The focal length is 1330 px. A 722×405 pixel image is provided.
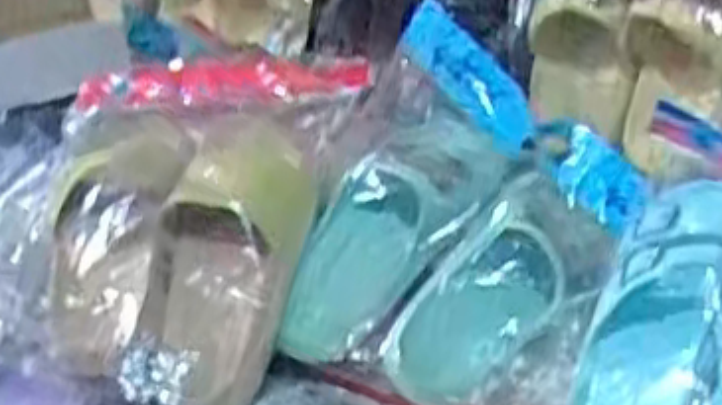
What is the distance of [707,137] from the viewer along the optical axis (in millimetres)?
988

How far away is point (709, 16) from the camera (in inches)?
40.33

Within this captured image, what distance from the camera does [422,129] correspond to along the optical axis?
1.14 m

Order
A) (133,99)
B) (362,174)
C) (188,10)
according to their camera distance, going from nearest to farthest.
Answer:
1. (362,174)
2. (133,99)
3. (188,10)

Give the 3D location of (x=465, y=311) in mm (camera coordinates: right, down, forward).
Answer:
(74, 77, 934)

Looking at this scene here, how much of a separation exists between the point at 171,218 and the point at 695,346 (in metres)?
0.40

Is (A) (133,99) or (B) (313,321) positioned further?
(A) (133,99)

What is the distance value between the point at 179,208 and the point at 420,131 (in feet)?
0.75

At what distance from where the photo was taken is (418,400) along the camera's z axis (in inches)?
37.00

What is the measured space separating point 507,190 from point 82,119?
1.285ft

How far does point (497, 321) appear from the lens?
3.075ft

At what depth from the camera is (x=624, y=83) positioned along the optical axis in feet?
3.65

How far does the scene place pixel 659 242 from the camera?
36.36 inches

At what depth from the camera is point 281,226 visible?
1.01 m

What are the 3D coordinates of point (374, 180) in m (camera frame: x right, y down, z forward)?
(0.011, -0.017, 1.024)

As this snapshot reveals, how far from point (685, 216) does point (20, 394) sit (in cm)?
48.7

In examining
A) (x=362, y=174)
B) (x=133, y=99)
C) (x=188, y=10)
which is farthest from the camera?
(x=188, y=10)

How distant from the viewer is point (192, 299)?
958 millimetres

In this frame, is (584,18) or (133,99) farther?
(133,99)

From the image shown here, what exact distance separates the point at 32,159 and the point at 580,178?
543mm

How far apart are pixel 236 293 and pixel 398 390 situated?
137mm

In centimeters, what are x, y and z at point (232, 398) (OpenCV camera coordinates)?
(-8.9, 13.6, 92.7)

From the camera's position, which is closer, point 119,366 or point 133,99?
point 119,366
